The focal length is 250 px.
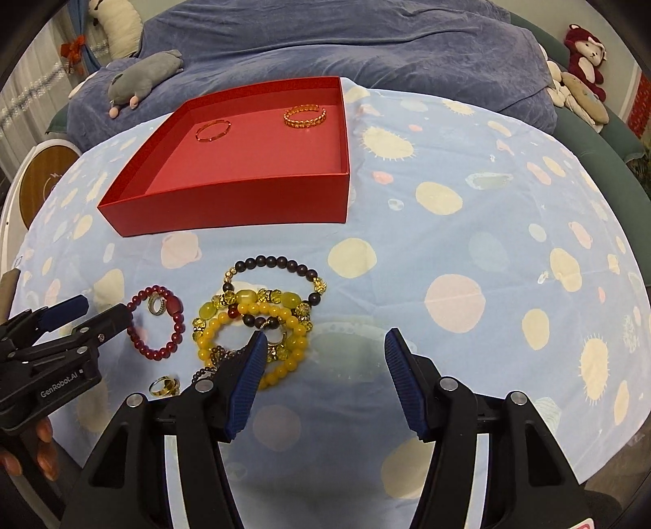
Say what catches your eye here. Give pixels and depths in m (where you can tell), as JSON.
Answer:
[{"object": "small gold ring", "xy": [164, 386]}, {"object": "red tray", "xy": [228, 212], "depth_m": 0.186}, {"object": "dark red bead bracelet", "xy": [179, 326]}, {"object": "gold chain bangle", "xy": [305, 116]}, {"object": "thin gold bangle", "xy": [212, 130]}]

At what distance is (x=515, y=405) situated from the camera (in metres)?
0.056

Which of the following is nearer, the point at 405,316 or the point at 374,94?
the point at 405,316

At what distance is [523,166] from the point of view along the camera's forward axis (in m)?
0.248

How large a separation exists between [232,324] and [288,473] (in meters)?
0.104

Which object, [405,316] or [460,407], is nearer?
[460,407]

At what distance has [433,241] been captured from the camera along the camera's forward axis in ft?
0.616

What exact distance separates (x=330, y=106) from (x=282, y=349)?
13.16 inches

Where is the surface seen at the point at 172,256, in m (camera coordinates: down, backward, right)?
(-0.015, -0.191, -0.135)

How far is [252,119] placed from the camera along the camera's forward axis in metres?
0.305

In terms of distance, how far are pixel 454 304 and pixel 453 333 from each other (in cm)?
2.2

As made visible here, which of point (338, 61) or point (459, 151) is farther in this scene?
point (338, 61)

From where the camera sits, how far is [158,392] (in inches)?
5.21

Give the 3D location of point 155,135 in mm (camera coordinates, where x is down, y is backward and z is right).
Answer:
(-180, -234, -223)

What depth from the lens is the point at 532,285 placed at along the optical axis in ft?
0.535

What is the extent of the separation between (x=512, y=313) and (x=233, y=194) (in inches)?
9.00

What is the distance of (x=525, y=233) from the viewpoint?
190 millimetres

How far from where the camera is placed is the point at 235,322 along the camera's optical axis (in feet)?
0.531
